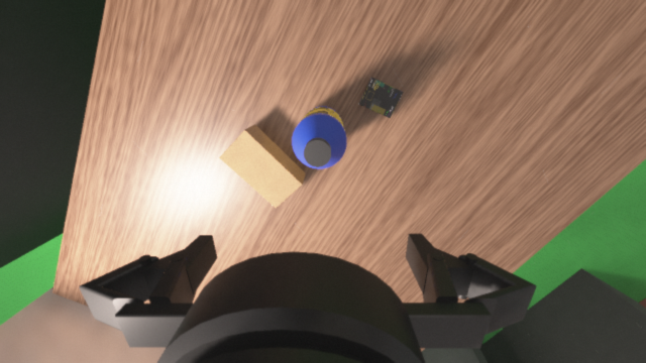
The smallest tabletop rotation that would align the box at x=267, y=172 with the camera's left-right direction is 47°.
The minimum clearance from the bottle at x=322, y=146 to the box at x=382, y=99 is 4cm.
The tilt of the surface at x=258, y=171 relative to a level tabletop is 0°.
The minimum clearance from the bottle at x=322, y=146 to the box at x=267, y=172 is 5cm.
